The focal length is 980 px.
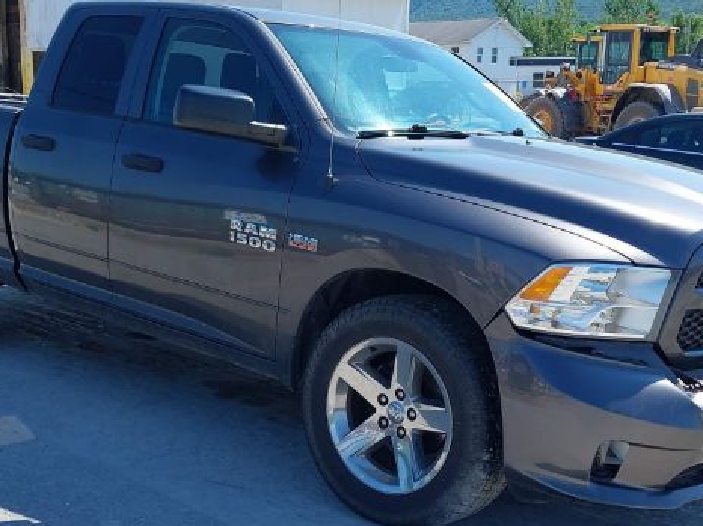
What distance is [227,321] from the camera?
4415 millimetres

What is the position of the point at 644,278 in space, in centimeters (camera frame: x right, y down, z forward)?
(100, 5, 338)

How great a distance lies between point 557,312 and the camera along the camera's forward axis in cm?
337

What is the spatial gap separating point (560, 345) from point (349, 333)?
0.88 meters

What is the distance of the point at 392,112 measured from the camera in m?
4.51

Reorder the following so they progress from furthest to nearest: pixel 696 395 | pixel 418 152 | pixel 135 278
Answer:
pixel 135 278, pixel 418 152, pixel 696 395

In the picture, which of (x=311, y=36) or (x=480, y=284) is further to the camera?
(x=311, y=36)

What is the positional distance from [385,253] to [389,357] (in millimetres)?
452

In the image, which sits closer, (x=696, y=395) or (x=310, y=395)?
(x=696, y=395)

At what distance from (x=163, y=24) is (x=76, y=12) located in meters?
0.78

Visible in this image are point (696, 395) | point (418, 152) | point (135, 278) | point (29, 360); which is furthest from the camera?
point (29, 360)

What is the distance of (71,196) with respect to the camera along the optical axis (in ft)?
16.6

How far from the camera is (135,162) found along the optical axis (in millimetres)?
4742

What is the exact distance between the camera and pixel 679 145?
11.6 m

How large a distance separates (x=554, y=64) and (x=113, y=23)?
192 feet

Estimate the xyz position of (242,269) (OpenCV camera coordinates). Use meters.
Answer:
(-0.48, 0.03, 4.29)

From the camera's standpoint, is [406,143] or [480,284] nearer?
[480,284]

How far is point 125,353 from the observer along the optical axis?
242 inches

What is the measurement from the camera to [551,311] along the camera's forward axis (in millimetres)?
3369

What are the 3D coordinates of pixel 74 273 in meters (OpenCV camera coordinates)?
(-1.47, 0.06, 5.16)

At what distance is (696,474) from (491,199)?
1214 mm

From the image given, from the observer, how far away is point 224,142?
4424 millimetres

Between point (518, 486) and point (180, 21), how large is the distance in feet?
9.32
